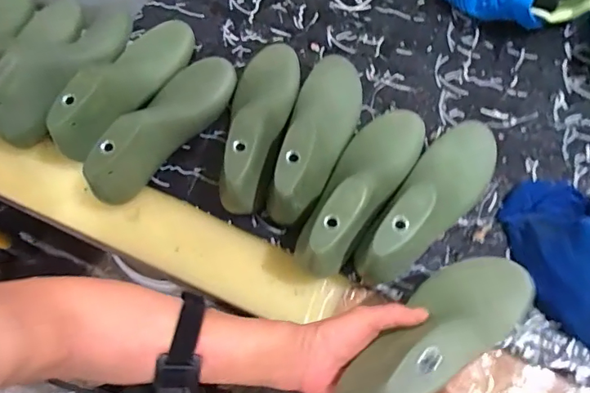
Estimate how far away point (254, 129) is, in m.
0.550
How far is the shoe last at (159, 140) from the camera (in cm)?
60.6
